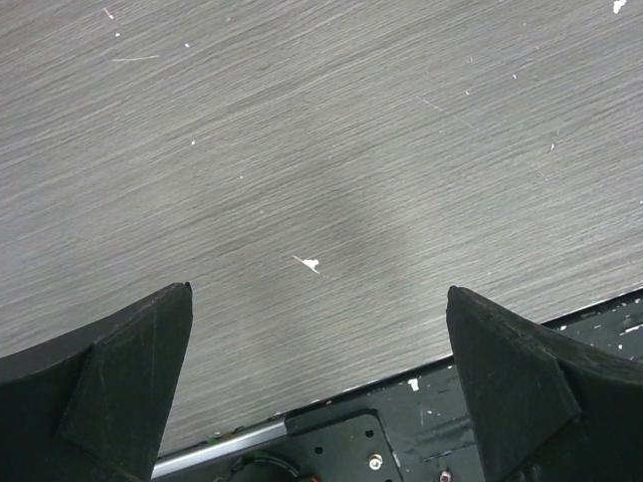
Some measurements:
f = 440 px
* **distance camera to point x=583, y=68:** 0.300 metres
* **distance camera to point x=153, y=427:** 0.117 metres
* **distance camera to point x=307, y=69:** 0.318 metres
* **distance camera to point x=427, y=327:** 0.318 metres
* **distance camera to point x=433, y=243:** 0.315 metres
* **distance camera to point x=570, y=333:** 0.308 metres
